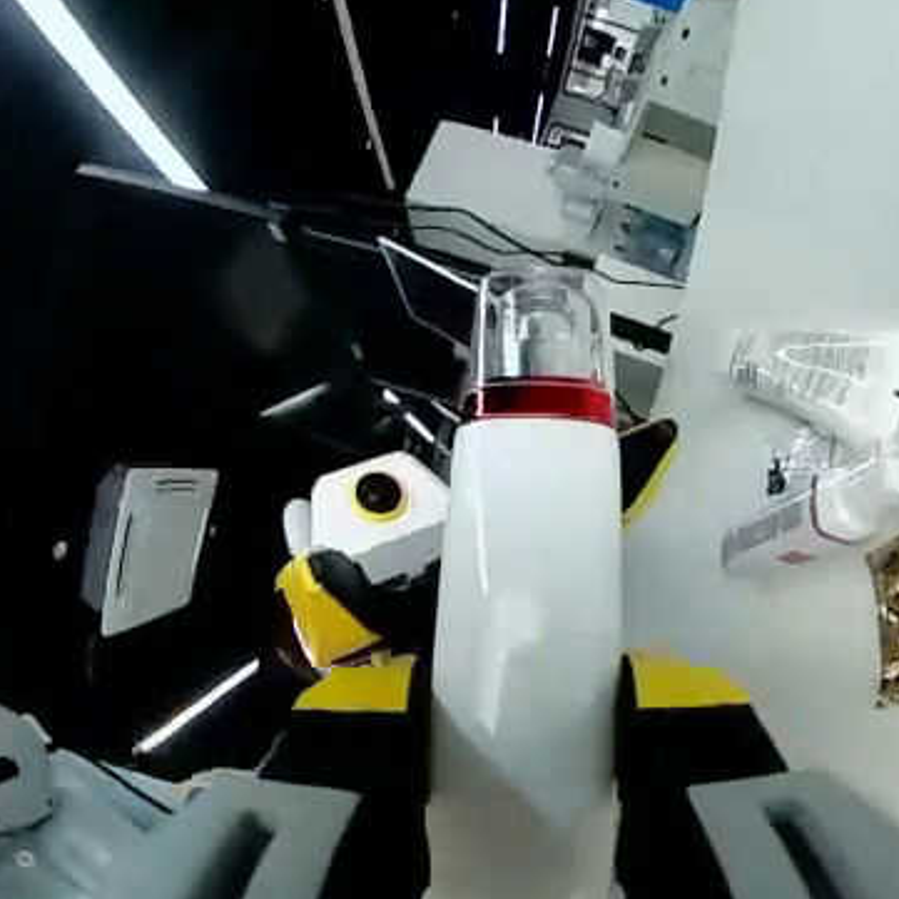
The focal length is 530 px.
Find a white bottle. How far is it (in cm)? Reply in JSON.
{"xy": [521, 815], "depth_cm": 7.9}
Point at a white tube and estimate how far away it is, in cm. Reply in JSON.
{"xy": [837, 379], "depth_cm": 21.3}
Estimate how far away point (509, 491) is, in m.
0.10
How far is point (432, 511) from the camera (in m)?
0.24
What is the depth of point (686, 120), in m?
2.94
